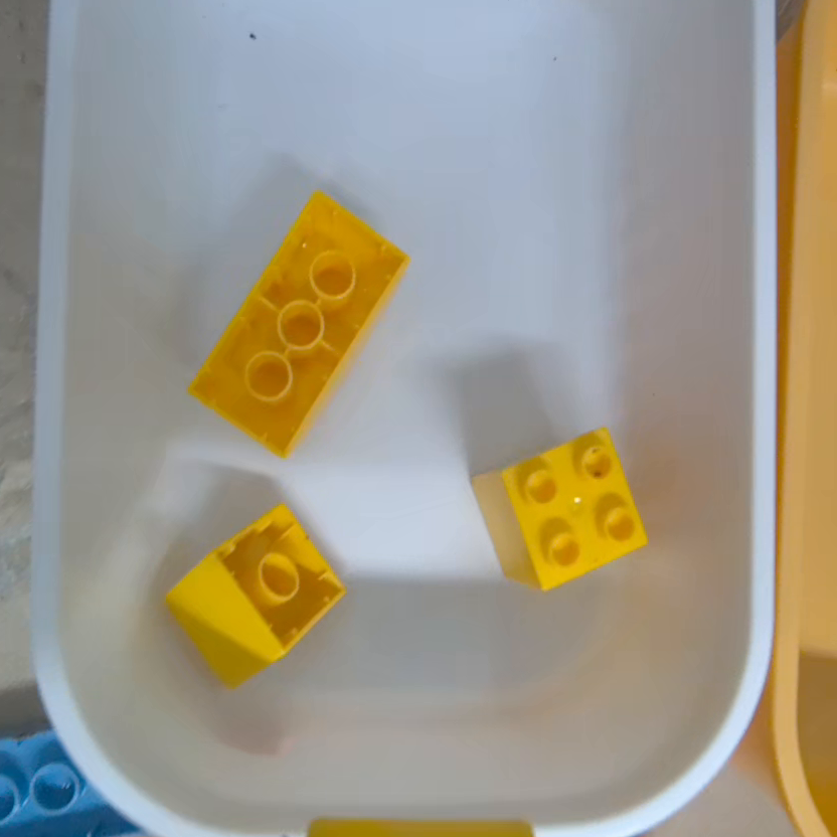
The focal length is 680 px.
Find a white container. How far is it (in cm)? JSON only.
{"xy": [512, 75], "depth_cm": 21.6}
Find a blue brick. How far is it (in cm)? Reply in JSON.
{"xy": [16, 805], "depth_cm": 18.6}
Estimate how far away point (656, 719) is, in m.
0.165
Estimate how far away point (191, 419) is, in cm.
20.0
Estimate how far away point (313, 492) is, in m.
0.206
